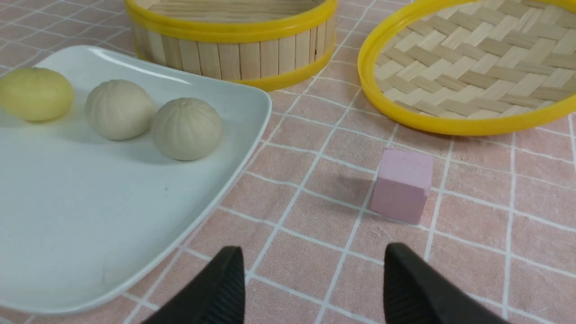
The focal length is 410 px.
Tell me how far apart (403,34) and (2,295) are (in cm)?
42.1

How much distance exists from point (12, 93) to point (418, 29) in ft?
1.291

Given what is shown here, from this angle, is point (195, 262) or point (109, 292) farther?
point (195, 262)

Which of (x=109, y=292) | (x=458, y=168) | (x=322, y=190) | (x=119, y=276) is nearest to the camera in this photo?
(x=109, y=292)

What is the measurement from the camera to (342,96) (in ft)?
1.315

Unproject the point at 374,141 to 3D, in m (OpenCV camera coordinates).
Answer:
(0.066, -0.024, 0.350)

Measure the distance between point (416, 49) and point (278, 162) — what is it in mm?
216

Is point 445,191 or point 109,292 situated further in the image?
point 445,191

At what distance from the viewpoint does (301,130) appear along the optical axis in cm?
35.8

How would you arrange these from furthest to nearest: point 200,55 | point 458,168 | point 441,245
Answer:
point 200,55 > point 458,168 > point 441,245

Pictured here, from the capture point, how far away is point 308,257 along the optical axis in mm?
260

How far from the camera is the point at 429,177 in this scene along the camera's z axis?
269 mm

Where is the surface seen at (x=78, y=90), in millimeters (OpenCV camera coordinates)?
(-207, -75, 388)

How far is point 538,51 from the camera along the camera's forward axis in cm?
39.0

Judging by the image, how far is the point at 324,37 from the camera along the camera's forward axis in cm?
41.9

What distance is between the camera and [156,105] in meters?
0.370

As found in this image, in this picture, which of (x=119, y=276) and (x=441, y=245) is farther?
(x=441, y=245)

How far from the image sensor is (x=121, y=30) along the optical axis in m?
0.493

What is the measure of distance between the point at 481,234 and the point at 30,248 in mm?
294

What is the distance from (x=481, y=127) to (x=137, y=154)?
0.898 ft

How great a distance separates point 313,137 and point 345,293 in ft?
0.490

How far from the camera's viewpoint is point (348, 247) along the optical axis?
0.267 meters

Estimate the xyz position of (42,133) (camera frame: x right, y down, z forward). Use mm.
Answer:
(-212, -29, 342)
